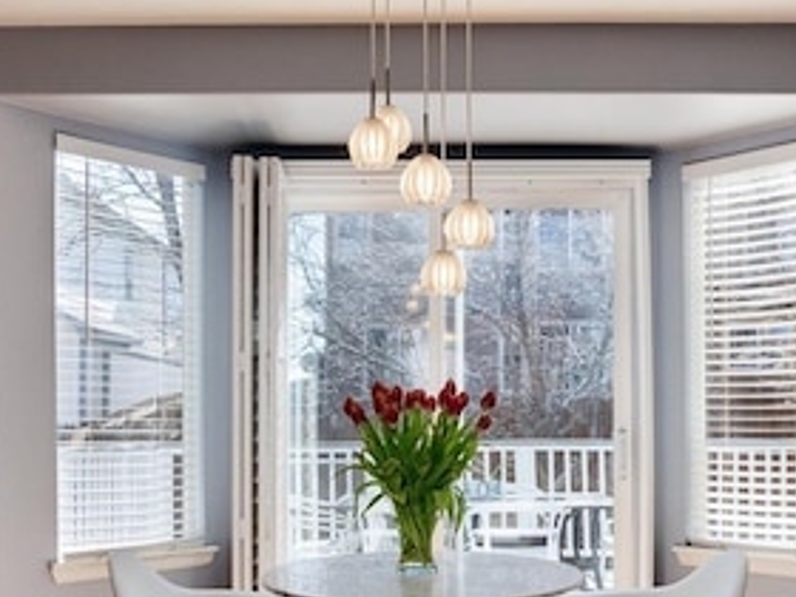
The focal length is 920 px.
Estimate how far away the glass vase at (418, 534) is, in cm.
228.5
